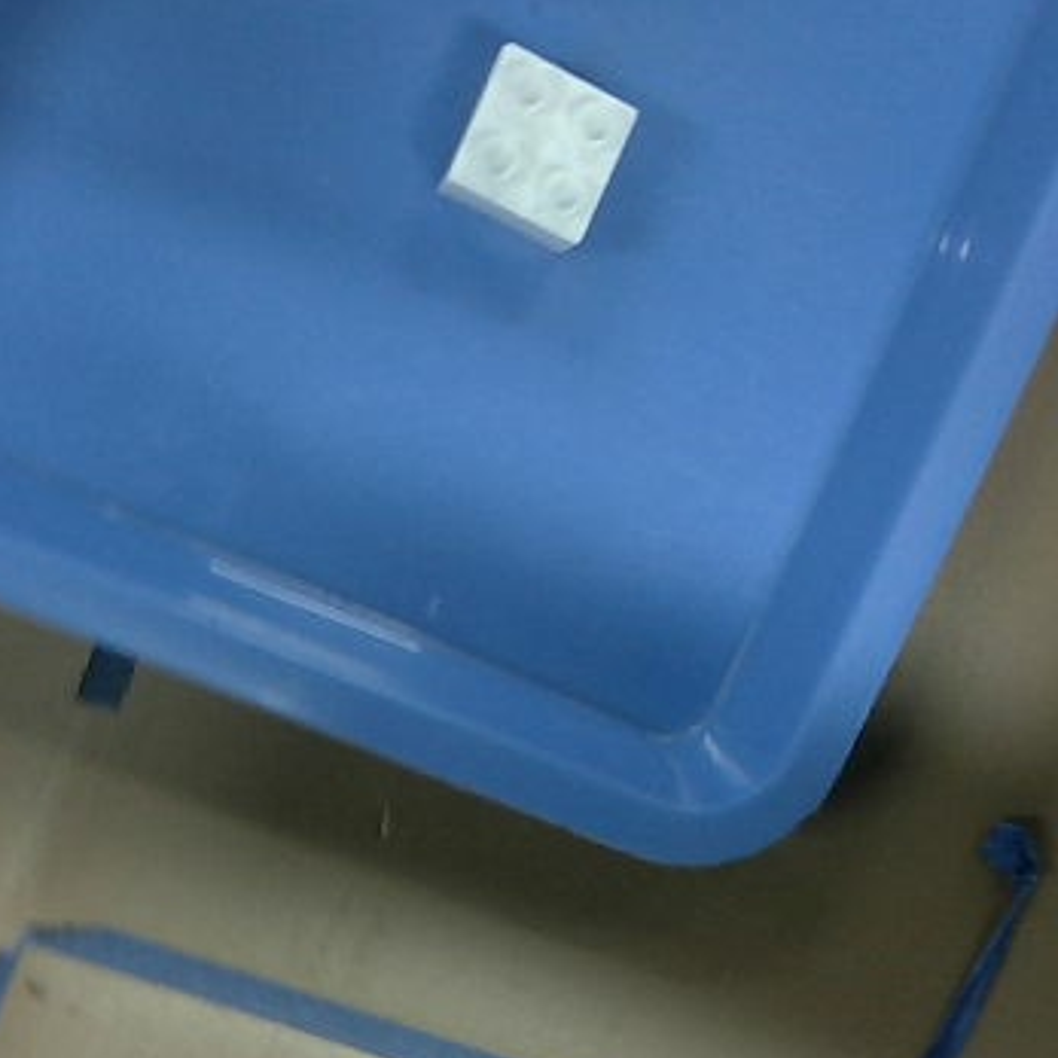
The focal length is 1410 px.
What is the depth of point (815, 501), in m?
0.348
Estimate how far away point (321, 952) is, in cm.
34.9
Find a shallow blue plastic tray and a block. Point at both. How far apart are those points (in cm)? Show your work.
Shallow blue plastic tray: pixel (86, 306), depth: about 31.4 cm
Block: pixel (547, 132), depth: about 30.5 cm
Difference across the image: about 10.8 cm
Depth difference = 31.4 - 30.5 = 0.9 cm
Distance = sqrt(difference across the image^2 + depth difference^2) = sqrt(10.8^2 + 0.9^2) = 10.8 cm
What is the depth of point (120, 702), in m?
0.331
